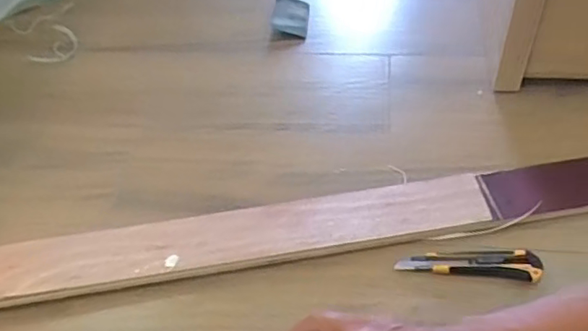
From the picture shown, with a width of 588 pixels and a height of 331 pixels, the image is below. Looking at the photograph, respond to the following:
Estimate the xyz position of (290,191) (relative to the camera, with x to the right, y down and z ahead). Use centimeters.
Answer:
(-0.5, 3.8, 82.0)

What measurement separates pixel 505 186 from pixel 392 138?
185 millimetres

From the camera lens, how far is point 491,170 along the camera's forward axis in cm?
81.0

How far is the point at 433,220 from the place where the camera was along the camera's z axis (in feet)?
2.40

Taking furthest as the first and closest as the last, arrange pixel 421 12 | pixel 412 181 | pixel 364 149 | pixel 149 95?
1. pixel 421 12
2. pixel 149 95
3. pixel 364 149
4. pixel 412 181

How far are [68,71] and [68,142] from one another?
195 millimetres

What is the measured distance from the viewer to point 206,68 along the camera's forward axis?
3.435 feet

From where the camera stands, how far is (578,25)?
2.801ft

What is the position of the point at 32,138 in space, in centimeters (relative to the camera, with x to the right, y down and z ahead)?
(-42.8, -4.4, 92.9)

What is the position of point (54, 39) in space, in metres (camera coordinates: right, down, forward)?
(-0.459, -0.241, 1.086)

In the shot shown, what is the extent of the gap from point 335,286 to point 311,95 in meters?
0.38

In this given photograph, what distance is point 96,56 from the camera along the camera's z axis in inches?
42.85

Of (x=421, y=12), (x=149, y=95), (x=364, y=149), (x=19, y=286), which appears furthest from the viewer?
(x=421, y=12)

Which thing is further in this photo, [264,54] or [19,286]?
[264,54]

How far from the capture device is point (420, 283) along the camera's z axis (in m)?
0.70

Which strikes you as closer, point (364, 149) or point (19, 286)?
point (19, 286)

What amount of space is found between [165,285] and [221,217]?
0.11 m

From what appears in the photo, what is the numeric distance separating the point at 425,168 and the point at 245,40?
45.2 centimetres

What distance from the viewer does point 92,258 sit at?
28.20 inches

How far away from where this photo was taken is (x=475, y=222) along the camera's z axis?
0.73 m

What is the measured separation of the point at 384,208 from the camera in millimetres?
743

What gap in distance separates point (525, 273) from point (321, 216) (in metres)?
0.26

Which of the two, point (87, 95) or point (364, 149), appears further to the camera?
point (87, 95)
